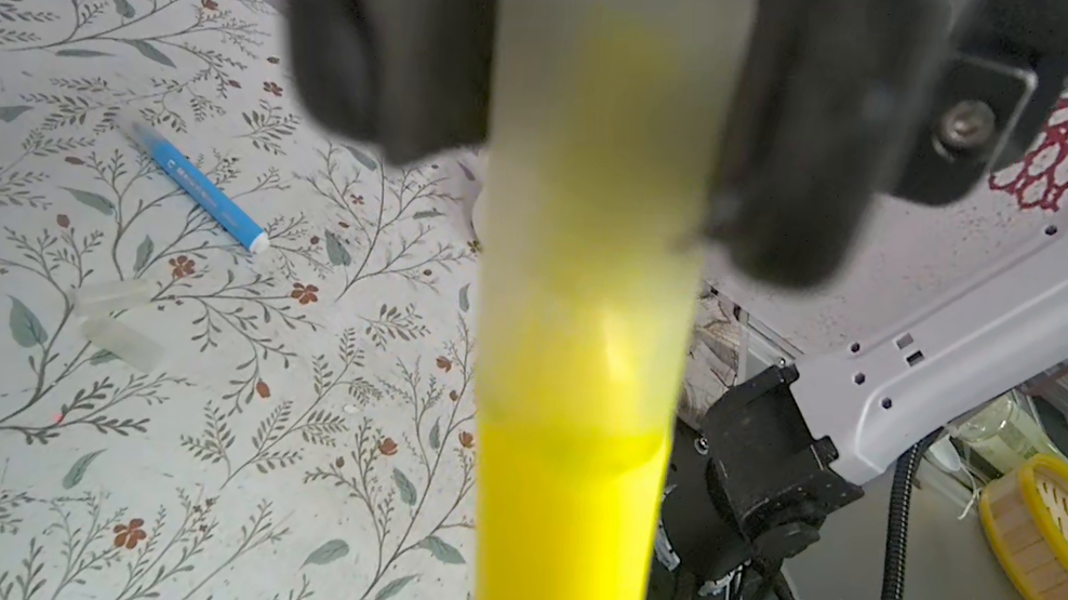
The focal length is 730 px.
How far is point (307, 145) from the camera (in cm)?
57.0
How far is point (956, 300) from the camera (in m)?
0.390
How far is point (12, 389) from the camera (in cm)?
35.0
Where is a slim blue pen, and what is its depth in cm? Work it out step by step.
Location: (202, 190)
Edges: (125, 118), (262, 247)
Span in pixels = sqrt((262 - 125)^2 + (247 - 118)^2) = 188 px
Real span: about 13.1 cm
Depth = focal length * real span / span in pixels = 730 * 13.1 / 188 = 50.9 cm
